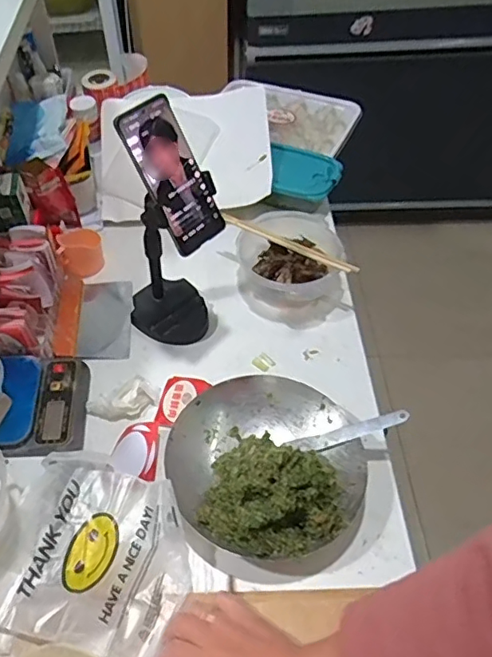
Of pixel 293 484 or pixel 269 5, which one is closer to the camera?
pixel 293 484

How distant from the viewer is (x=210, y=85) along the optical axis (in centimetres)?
207.7

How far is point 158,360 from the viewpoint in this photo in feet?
2.483

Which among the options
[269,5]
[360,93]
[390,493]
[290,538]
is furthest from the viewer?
[360,93]

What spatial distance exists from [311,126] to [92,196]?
1.466ft

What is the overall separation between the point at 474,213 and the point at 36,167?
1728mm

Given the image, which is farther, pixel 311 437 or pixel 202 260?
pixel 202 260

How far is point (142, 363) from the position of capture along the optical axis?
29.48 inches

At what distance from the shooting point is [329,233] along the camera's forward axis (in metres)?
0.842

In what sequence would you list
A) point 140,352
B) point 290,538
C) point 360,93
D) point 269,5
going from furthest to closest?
point 360,93
point 269,5
point 140,352
point 290,538

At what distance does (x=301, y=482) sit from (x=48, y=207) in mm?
613

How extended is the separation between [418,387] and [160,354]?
111.7 centimetres

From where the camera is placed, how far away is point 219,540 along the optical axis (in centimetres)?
56.6

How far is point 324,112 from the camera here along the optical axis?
44.06 inches

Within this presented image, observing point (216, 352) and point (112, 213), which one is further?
point (112, 213)

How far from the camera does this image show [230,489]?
57.9 cm

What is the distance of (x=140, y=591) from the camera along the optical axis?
1.757 ft

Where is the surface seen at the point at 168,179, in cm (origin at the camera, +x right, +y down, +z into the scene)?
(-8.7, -16.3, 60.3)

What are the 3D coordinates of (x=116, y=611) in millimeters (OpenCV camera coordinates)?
(-129, 282, 517)

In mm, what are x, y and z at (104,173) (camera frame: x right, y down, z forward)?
(-252, -273, 959)

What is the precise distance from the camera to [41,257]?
786 mm

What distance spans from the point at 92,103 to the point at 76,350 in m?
0.518

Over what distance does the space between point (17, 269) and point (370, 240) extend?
149.8 cm
